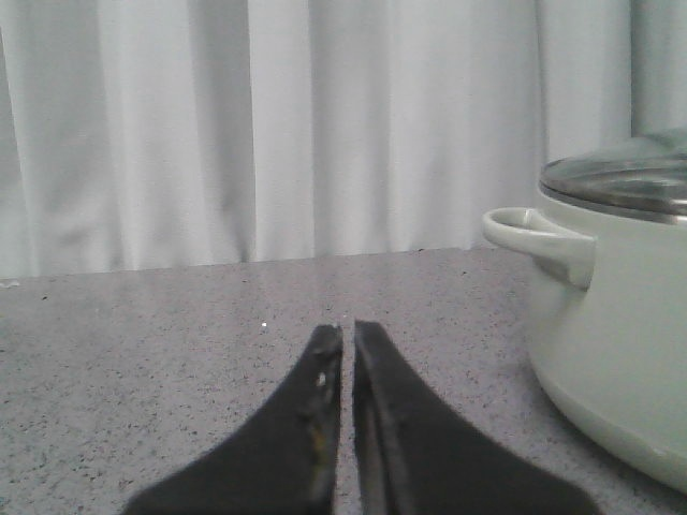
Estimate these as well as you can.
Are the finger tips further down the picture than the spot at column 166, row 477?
no

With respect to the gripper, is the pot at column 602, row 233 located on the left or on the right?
right

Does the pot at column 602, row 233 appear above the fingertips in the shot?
yes

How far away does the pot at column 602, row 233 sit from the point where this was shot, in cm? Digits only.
24.6

